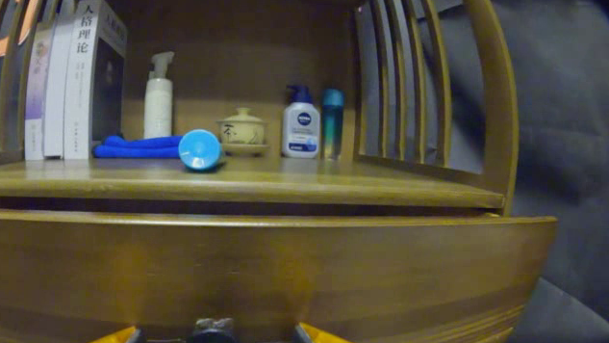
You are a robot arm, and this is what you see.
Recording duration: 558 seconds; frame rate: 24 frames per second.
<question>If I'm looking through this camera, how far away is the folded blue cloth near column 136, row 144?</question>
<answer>34.5 centimeters.</answer>
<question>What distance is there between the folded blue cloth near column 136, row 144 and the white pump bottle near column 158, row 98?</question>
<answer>12.5 centimeters.</answer>
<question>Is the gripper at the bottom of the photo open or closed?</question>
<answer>It is open</answer>
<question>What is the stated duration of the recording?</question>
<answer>The stated duration of the recording is 558 seconds.</answer>
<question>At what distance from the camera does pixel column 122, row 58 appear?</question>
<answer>43.0 centimeters.</answer>
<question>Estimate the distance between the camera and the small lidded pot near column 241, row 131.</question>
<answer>44.4 centimeters.</answer>
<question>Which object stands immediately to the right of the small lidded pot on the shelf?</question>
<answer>A white bottle with a blue pump</answer>
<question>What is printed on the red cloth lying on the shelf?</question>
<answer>The cloth lying on the shelf is blue, not red, and no print is visible on it.</answer>
